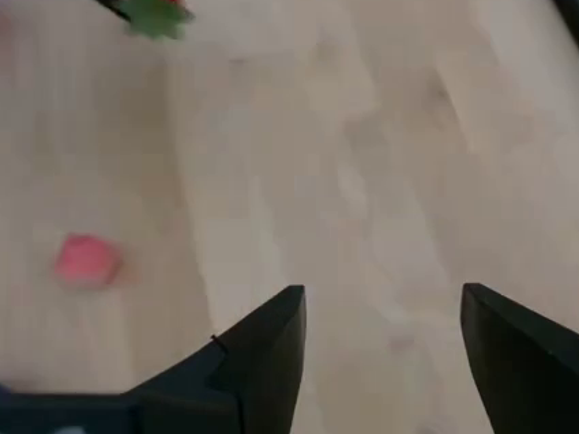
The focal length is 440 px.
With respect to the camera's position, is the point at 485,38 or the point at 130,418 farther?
the point at 485,38

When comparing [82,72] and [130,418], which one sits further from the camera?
[82,72]

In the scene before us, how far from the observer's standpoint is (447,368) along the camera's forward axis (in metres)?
0.241

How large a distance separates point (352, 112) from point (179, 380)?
0.861 feet

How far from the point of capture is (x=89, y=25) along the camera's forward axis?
33.4 centimetres

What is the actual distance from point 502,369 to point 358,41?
11.34 inches

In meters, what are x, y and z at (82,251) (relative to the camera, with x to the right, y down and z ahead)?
(-0.112, 0.019, 0.254)

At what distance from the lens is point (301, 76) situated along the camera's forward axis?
0.311m

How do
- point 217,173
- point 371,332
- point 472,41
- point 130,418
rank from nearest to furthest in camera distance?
point 130,418 < point 371,332 < point 217,173 < point 472,41

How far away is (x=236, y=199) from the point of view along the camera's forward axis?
0.928 ft

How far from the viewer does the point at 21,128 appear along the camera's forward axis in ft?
1.008

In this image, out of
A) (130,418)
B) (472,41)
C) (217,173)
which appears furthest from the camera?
(472,41)

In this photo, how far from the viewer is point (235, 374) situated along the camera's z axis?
0.209ft

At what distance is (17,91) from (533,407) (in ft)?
1.155

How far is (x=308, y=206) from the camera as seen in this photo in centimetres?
27.9

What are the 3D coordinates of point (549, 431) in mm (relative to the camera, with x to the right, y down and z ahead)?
(40, 34, 63)

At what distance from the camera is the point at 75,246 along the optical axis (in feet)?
0.838

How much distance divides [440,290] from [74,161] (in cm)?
24.3

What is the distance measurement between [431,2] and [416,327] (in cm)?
24.5

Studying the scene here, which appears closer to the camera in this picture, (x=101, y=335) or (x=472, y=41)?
(x=101, y=335)

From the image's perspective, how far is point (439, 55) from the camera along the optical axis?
31.3 centimetres

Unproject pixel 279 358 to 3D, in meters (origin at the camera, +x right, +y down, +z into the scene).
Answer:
(-0.001, 0.025, 0.078)

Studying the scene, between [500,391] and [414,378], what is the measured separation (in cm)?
17.4
